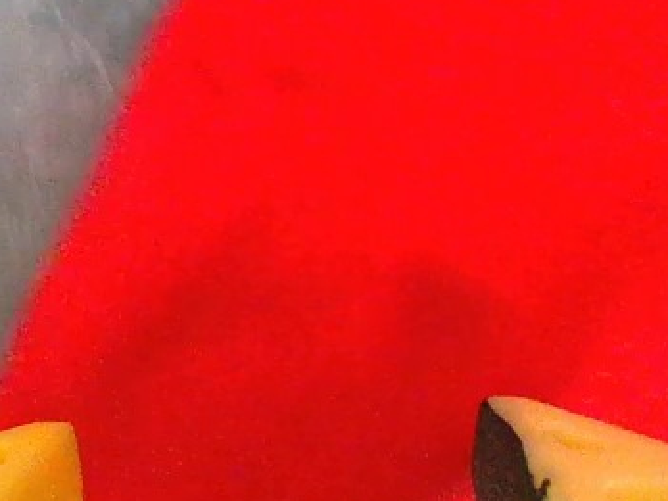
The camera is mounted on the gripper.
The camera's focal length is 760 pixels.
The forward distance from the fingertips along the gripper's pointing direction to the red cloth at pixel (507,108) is 3.0 cm.
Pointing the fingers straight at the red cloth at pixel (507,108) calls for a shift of 3.3 cm right and 3.2 cm up.
